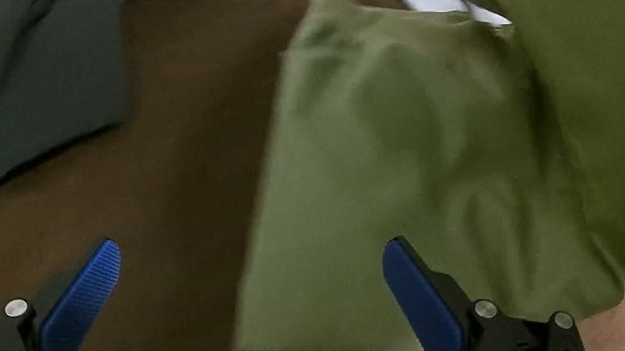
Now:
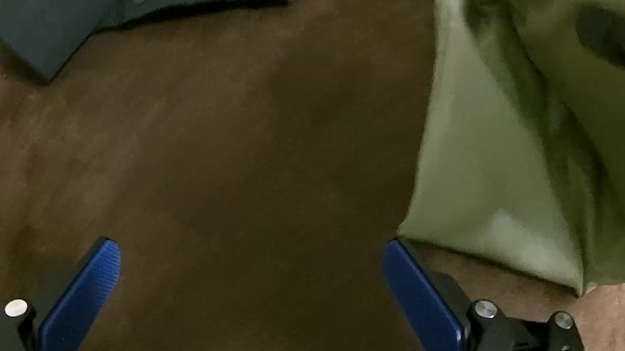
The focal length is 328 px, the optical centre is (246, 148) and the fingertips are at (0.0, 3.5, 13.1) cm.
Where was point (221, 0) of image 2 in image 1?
[59, 142]
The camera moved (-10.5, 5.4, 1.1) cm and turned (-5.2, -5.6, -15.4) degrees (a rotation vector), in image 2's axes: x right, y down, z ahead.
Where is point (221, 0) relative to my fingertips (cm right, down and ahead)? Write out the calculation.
In image 1: (59, 142)
Lens distortion: too large to triangulate
Depth by eye ≈ 25.0 cm
Right of the camera ≈ -2.0 cm
Down from the camera ≈ -12.2 cm
From the fingertips = (right, down, depth) - fingertips = (-2.0, -12.2, 25.0) - (0.0, 3.5, 13.1) = (-2.0, -15.7, 11.9) cm
Between the fingers? no
